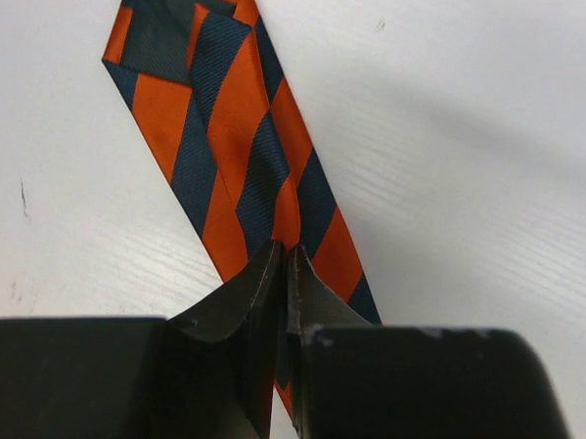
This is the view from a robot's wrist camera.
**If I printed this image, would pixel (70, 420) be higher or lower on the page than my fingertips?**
Lower.

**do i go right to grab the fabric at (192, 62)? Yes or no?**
No.

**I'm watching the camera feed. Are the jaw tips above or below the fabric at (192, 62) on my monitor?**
Below.

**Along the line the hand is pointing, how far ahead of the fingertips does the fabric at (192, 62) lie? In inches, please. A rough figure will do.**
3

